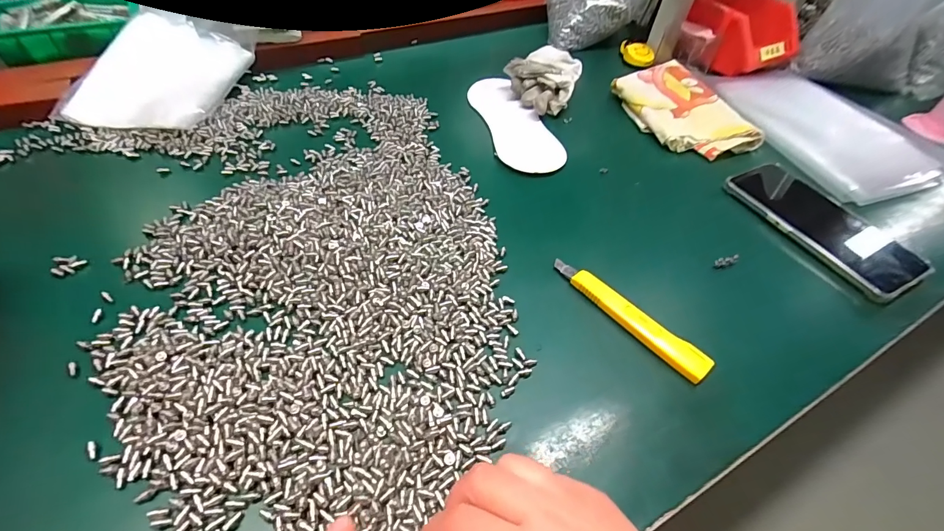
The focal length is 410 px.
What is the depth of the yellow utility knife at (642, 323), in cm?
31.5
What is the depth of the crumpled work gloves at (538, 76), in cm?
51.3
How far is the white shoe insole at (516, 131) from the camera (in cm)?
48.8
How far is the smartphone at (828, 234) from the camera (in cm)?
40.2
